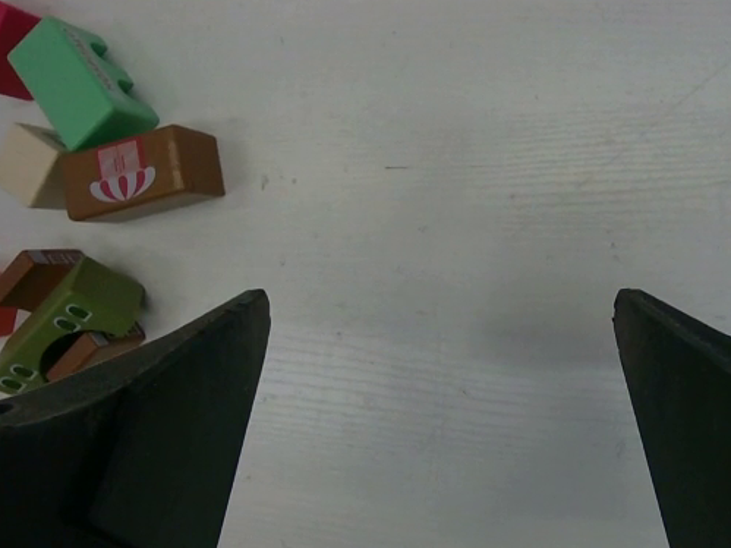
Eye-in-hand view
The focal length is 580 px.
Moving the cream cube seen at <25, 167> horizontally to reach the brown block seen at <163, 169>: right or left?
right
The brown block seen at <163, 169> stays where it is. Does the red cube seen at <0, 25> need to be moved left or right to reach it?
right
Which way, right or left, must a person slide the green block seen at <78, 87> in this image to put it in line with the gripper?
right
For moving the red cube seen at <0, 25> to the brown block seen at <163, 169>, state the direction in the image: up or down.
down
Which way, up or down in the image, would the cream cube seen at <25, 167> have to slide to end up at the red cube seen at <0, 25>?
up
